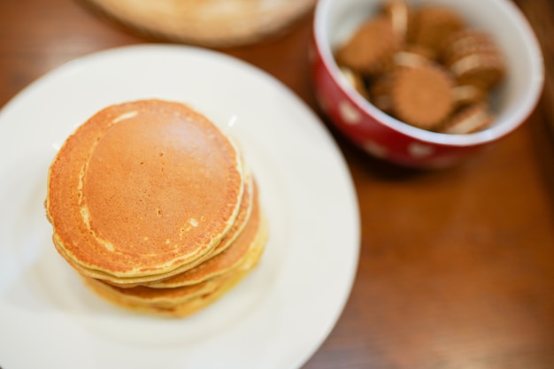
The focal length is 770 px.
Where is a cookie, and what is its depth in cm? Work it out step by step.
Pixel: (422, 96)
Edge pixels: (400, 68), (442, 120)
Span in the image = √((442 − 400)² + (120 − 68)²) = 67 px
Actual span ≈ 4.5 cm
Depth = focal length × actual span / span in the image = 770 × 4.5 / 67 = 51.7 cm
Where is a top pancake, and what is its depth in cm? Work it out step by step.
Pixel: (143, 190)
Edge pixels: (53, 227), (237, 151)
Span in the image = √((237 − 53)² + (227 − 151)²) = 199 px
Actual span ≈ 11.1 cm
Depth = focal length × actual span / span in the image = 770 × 11.1 / 199 = 42.9 cm
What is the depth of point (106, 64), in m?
0.513
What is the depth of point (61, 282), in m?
0.467
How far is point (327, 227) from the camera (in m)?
0.500
